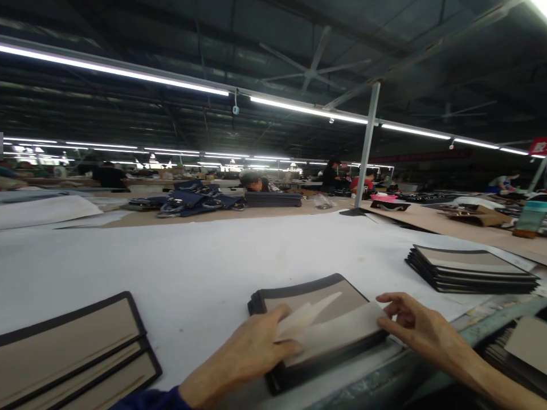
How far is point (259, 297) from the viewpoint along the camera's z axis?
0.34 metres

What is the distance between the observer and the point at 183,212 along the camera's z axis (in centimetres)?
112.1

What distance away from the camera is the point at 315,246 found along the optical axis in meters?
0.62

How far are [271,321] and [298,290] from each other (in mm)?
132

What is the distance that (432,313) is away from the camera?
0.20 metres

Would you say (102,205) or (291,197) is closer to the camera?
(102,205)

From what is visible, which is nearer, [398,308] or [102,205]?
[398,308]

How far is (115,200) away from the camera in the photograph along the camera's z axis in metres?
1.32

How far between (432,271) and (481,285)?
0.09 m

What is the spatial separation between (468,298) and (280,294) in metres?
0.41

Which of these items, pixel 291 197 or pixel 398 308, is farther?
pixel 291 197

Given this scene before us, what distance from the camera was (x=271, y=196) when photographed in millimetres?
1493

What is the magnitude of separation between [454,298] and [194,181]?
155.5 cm

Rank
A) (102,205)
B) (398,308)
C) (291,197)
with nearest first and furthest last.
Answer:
1. (398,308)
2. (102,205)
3. (291,197)

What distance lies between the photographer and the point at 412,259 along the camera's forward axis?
18.40 inches

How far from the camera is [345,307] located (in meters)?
0.28

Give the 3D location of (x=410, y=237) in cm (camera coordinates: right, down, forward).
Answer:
(56.2, 17.7, 65.1)

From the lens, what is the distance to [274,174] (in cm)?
616.1

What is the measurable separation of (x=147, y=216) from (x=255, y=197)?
2.295ft

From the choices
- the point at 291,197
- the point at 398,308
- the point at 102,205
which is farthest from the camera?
the point at 291,197

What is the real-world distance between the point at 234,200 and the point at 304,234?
0.79 meters

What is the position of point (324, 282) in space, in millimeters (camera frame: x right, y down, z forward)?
(110, 223, 367)

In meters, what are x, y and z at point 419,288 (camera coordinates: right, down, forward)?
(0.341, 0.261, 0.365)
